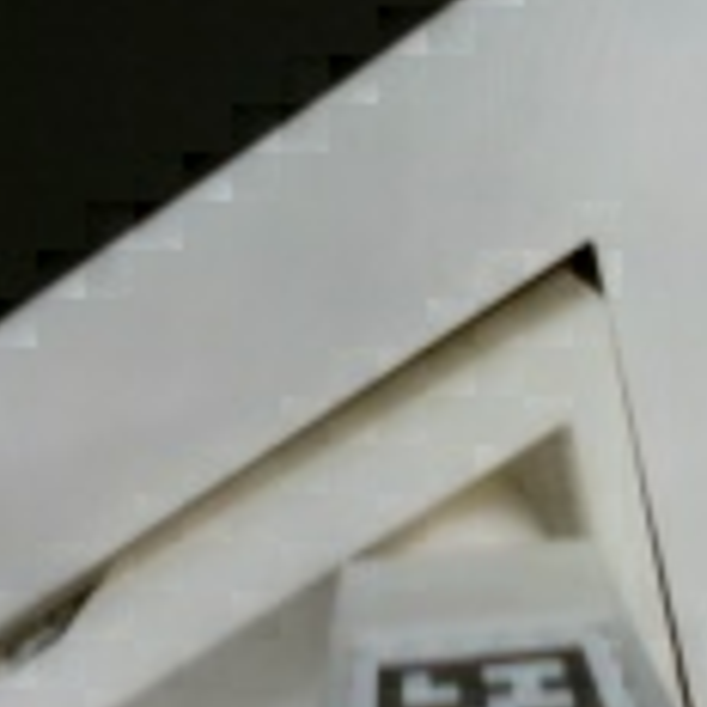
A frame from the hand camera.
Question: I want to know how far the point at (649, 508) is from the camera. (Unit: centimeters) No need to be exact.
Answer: ~11 cm

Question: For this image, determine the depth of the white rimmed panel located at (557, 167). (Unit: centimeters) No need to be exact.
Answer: ~11 cm

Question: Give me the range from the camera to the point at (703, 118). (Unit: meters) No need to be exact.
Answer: ~0.11 m

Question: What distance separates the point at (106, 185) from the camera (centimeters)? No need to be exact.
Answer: ~15 cm

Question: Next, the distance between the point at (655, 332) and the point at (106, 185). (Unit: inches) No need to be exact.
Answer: ~3 in

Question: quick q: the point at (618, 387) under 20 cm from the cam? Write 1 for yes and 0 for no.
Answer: 1

